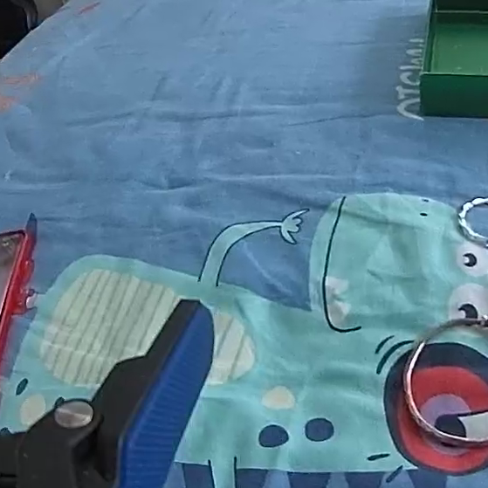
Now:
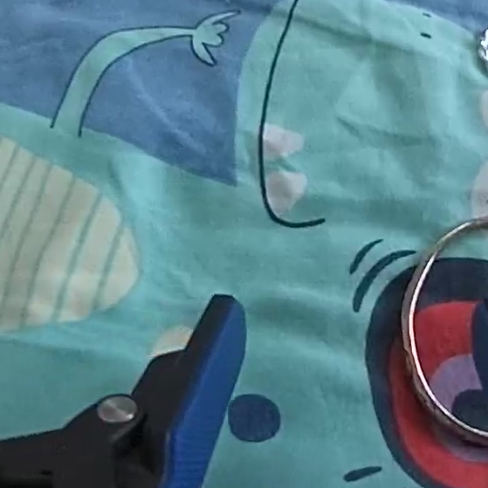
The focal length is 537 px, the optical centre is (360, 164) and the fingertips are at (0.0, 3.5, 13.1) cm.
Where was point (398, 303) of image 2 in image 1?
[402, 369]
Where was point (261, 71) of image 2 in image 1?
[323, 245]
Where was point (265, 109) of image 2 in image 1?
[326, 268]
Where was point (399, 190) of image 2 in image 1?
[403, 308]
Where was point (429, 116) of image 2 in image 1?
[422, 264]
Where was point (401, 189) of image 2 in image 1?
[404, 307]
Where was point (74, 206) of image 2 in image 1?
[216, 325]
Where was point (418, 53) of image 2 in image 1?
[417, 227]
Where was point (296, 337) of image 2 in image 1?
[343, 389]
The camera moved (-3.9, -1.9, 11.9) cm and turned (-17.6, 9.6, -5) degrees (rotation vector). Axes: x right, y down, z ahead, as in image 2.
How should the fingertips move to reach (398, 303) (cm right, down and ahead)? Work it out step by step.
Same point in image 1: (402, 369)
Lens distortion: too large to triangulate
Depth by eye ≈ 14.5 cm
Right of the camera = (x - centre x) · depth / focal length = (398 - 360) · 14.5 / 537 = 1.0 cm
Down from the camera = (y - centre y) · depth / focal length = (303 - 164) · 14.5 / 537 = 3.8 cm
Offset = (right, down, depth) - fingertips = (1.0, 3.8, 14.5) - (0.0, 3.5, 13.1) = (1.0, 0.3, 1.4) cm
Between the fingers? maybe
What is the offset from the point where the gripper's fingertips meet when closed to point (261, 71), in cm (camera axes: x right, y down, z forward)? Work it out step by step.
Same point in image 1: (323, 245)
Lens distortion: small
With the camera's turn undone = (323, 245) rotated by (17.6, -9.6, 5) degrees = (230, 71)
Parallax in x = 230 - 261 = -31 px
Pixels from centre = 230 - 360 = -130 px
Depth = (focal length · move right - pixels from centre · move ahead) / parallax = (537 · (-3.9) - (-130) · 11.9) / (-31) = (-2094.3 - (-1547)) / (-31) = -547.3 / (-31) = 17.7 cm
Right of the camera = (x - centre x) · depth / focal length = (261 - 360) · 17.7 / 537 = -3.3 cm
Down from the camera = (y - centre y) · depth / focal length = (71 - 164) · 17.7 / 537 = -3.1 cm
Offset = (right, down, depth) - fingertips = (-3.3, -3.1, 17.7) - (0.0, 3.5, 13.1) = (-3.3, -6.6, 4.6) cm
Between the fingers? no
